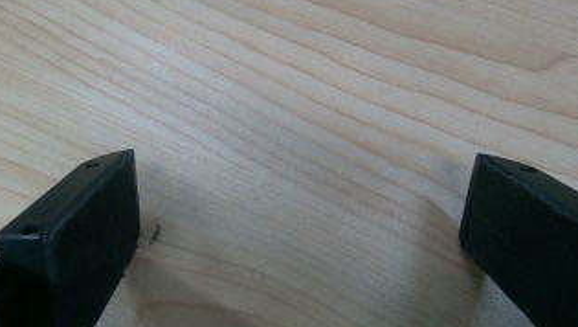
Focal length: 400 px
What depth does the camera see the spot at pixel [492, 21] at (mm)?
143 mm
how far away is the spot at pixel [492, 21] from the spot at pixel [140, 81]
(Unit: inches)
4.8 in
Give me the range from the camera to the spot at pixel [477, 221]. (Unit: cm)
8.9 cm
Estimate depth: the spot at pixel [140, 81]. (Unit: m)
0.123 m
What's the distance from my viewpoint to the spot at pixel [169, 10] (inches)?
5.4 in
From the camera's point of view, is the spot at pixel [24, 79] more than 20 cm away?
No
